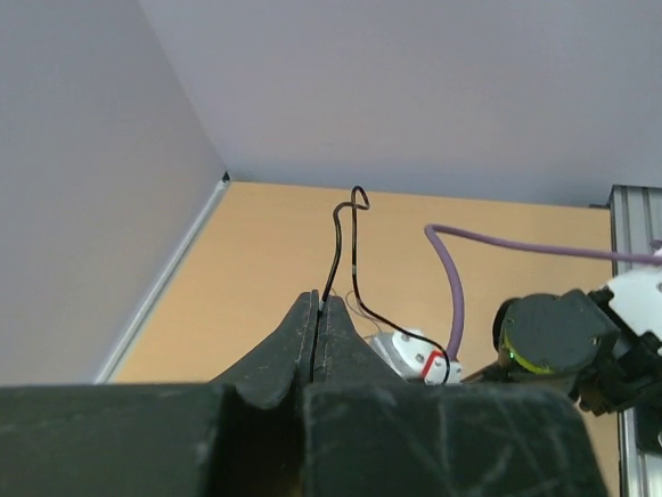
**Question:** Which has the larger distance to the camera, the spot at pixel (648,1) or the spot at pixel (70,178)? Use a full sentence.
**Answer:** Seen from the camera, of the spot at pixel (648,1) and the spot at pixel (70,178) the further one is the spot at pixel (70,178).

**Question:** Determine the distance from the spot at pixel (70,178) to the spot at pixel (648,1). Use a full sentence.
**Answer:** Taking depth into account, the spot at pixel (70,178) and the spot at pixel (648,1) are 76.2 cm apart.

**Question:** What's the distance to the spot at pixel (637,333) from the camera position? Use a full sentence.
**Answer:** The spot at pixel (637,333) has a depth from the camera of 32.0 cm.

**Question:** What's the depth to the spot at pixel (107,279)? Use a full sentence.
**Answer:** The distance from the camera to the spot at pixel (107,279) comes out to 71.5 cm.

**Question:** Given the spot at pixel (187,211) and the spot at pixel (109,132), return the one farther from the camera. Use a full sentence.
**Answer:** Out of the spot at pixel (187,211) and the spot at pixel (109,132), the one further from the camera is the spot at pixel (187,211).

**Question:** How far is the spot at pixel (297,192) to the spot at pixel (107,279)? Use a full sentence.
**Answer:** The Euclidean distance from the spot at pixel (297,192) to the spot at pixel (107,279) measures 37.4 cm.

**Question:** If I'm looking through this camera, how far away is the spot at pixel (297,192)? Use a full sentence.
**Answer:** Seen from the camera, the spot at pixel (297,192) lies at a depth of 88.4 cm.

